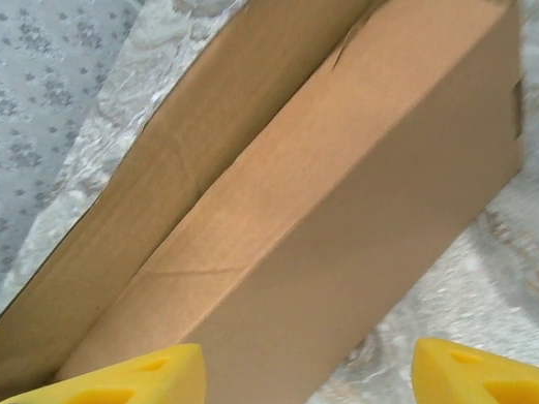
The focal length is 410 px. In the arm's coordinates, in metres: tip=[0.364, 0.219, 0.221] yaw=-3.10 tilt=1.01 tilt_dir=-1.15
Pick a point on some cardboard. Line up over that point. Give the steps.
Cardboard: at (388, 152)
Where the gripper would land: (471, 387)
Gap right in the image ≈ 0.010 m (as if seen from straight overhead; perspective puts the point's pixel left of the landing spot)
Gap up in the image ≈ 0.085 m
Image right, in the arm's axes = (cos(yaw), sin(yaw)) = (cos(-3.10), sin(-3.10)) = (-0.999, -0.042)
Image up, in the arm's axes = (-sin(yaw), cos(yaw)) = (0.042, -0.999)
Move = gap right · image right + gap up · image up = 0.010 · (-0.999, -0.042) + 0.085 · (0.042, -0.999) = (-0.006, -0.085) m
Target = tip + move = (0.364, 0.219) + (-0.006, -0.085) = (0.358, 0.134) m
Length of the move = √((-0.006)² + (-0.085)²) = 0.085 m
Lined up before moving (within 0.02 m)? 0.085 ≥ 0.02, so no
